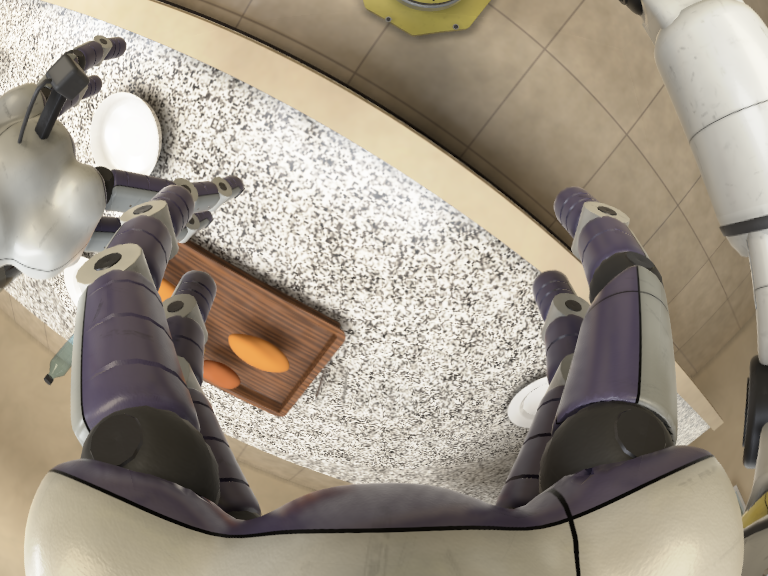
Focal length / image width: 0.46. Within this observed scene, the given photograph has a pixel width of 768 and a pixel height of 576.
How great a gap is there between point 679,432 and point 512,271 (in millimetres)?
1353

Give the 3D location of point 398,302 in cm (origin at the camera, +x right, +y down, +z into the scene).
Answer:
(3.2, 3.2, 76.6)

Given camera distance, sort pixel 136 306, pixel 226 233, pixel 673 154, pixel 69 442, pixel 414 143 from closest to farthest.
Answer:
pixel 136 306 → pixel 414 143 → pixel 226 233 → pixel 673 154 → pixel 69 442

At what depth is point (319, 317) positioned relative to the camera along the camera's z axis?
0.769 metres

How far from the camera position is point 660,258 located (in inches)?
67.33

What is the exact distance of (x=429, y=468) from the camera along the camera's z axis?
3.851 feet

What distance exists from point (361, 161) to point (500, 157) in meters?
1.124

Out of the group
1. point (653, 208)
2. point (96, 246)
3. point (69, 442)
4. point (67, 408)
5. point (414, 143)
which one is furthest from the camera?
point (67, 408)

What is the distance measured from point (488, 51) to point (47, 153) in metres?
1.571

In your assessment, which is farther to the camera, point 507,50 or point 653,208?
point 653,208

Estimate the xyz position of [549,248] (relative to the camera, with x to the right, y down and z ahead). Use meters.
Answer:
(0.328, -0.078, 0.644)

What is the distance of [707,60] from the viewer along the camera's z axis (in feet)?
0.552

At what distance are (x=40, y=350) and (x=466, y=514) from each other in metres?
4.365

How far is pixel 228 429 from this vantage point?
43.35 inches

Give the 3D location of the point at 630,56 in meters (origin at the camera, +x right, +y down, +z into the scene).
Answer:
(1.174, -1.103, 1.131)

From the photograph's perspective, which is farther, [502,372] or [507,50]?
[507,50]

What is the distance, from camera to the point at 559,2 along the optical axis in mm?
1051

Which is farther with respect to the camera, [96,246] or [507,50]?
[507,50]

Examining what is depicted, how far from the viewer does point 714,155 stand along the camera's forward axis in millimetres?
203

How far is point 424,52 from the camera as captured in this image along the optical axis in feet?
4.101

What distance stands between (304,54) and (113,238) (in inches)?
60.21

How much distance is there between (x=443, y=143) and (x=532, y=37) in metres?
0.657

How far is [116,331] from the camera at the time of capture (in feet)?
0.224
